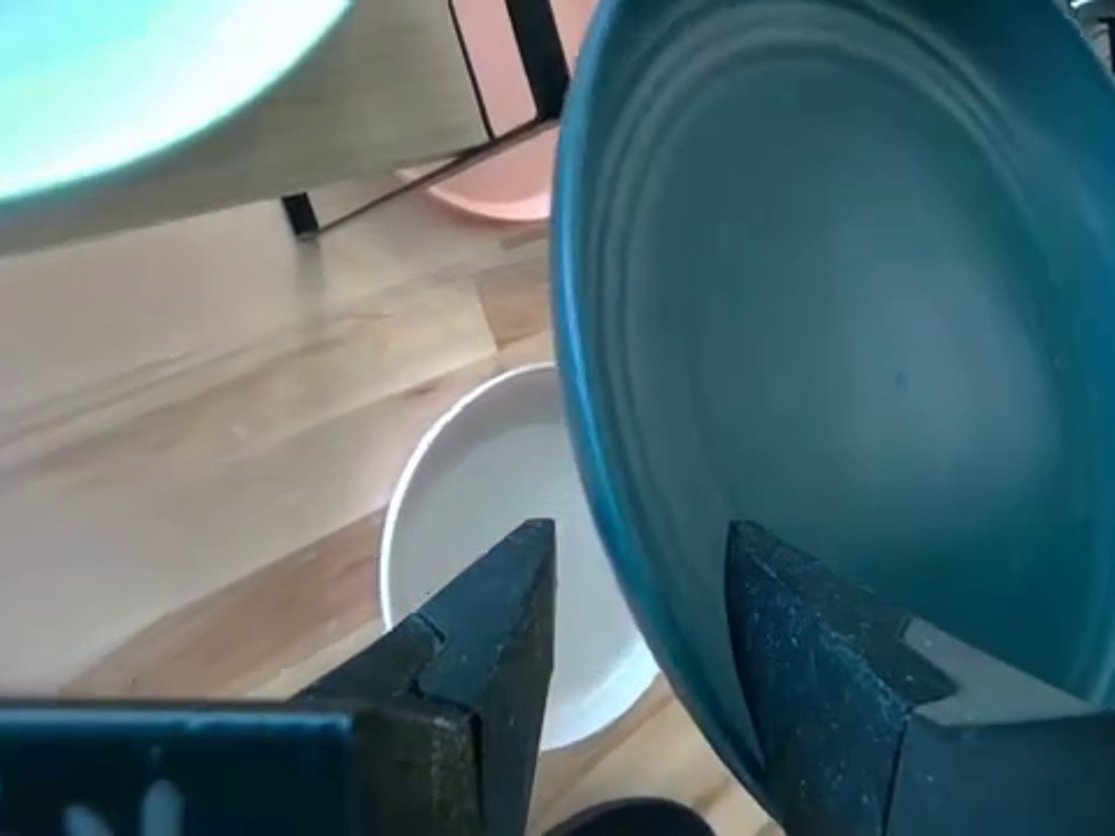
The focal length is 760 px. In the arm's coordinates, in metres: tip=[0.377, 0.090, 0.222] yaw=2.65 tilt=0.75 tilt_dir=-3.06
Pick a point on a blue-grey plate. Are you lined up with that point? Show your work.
Blue-grey plate: pixel (895, 363)
Going straight down, the gripper lands at: (244, 488)
Offset right in the picture ≈ 0.083 m
Offset up in the picture ≈ 0.034 m
Picture right, in the arm's axes = (cos(yaw), sin(yaw)) = (cos(2.65), sin(2.65)) = (-0.882, 0.472)
Picture up, in the arm's axes = (-sin(yaw), cos(yaw)) = (-0.472, -0.882)
Move = offset right * picture right + offset up * picture up = 0.083 * (-0.882, 0.472) + 0.034 * (-0.472, -0.882) = (-0.089, 0.009) m
Goal = tip + move = (0.377, 0.090) + (-0.089, 0.009) = (0.288, 0.099) m
Distance to move = sqrt((-0.089)^2 + 0.009^2) = 0.089 m
Lined up (within 0.02 m)? 0.089 >= 0.02, so no
